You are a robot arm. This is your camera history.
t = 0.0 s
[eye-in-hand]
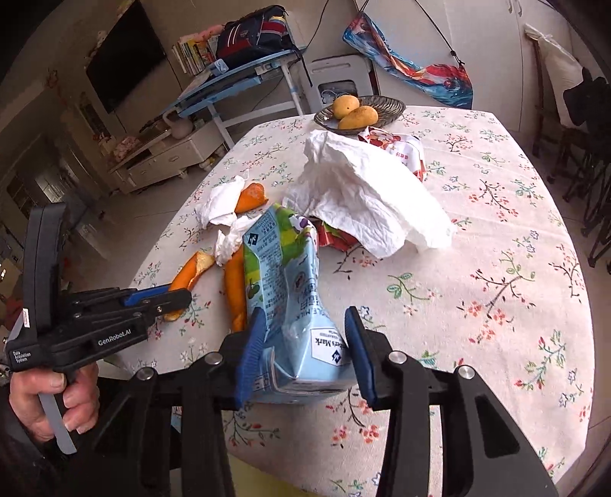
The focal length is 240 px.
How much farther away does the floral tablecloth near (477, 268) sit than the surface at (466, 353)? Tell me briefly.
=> The floral tablecloth near (477, 268) sits 3.0 centimetres further back.
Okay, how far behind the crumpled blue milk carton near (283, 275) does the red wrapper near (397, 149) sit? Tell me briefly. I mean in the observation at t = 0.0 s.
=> Looks like 4.7 centimetres.
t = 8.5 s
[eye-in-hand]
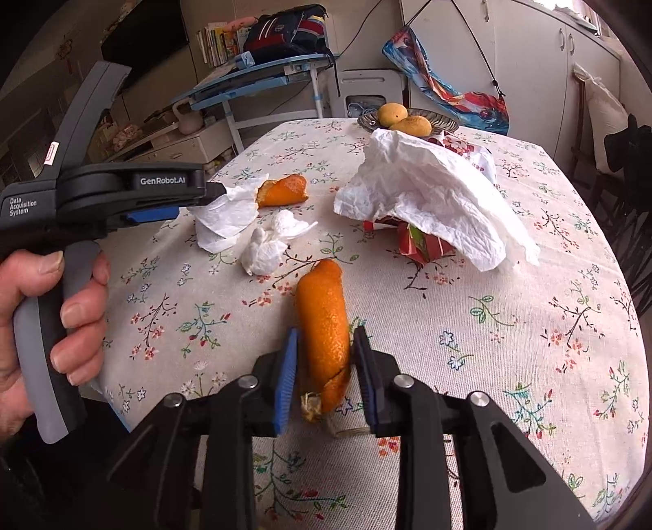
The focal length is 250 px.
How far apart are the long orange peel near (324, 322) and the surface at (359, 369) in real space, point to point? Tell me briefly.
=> I get 3.0 centimetres.
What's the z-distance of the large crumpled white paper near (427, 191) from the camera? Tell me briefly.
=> Roughly 14.1 centimetres from the viewpoint.
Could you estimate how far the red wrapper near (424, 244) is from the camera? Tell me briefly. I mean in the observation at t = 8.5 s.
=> About 14.1 centimetres from the camera.
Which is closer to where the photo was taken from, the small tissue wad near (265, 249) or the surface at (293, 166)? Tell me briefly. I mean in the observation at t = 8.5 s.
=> The nearer one is the small tissue wad near (265, 249).
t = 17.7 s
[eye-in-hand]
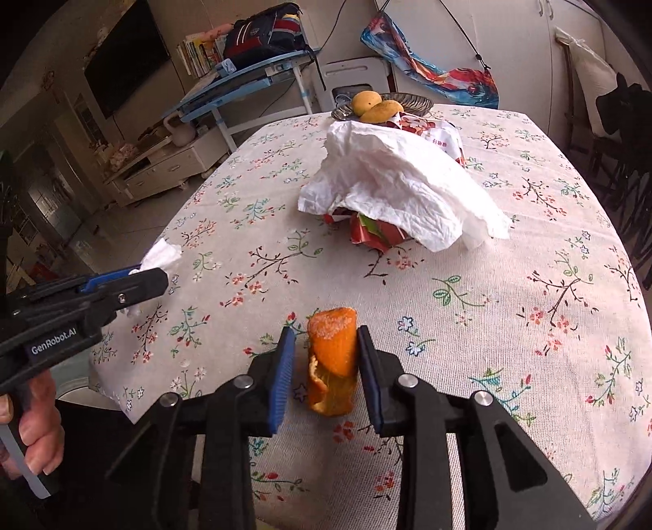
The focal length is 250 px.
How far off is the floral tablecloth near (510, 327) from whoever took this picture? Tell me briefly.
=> Looks like 10.3 centimetres.
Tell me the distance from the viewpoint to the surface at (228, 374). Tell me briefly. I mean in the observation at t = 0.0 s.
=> The depth is 7.1 centimetres.
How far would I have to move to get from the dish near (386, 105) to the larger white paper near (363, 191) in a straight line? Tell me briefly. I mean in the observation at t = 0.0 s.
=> Around 27.9 centimetres, point to point.
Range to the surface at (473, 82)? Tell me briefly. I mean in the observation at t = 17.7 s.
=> Somewhere near 67.2 centimetres.
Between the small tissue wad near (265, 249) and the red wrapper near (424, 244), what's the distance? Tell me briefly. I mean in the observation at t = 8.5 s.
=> Just about 10.0 centimetres.
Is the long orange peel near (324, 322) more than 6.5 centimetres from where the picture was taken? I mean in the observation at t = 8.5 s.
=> Yes
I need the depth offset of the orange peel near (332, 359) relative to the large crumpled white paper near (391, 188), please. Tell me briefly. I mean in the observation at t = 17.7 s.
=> -3.7 centimetres, approximately.
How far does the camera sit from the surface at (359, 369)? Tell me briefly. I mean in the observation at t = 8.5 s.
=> The camera is 9.3 centimetres from the surface at (359, 369).
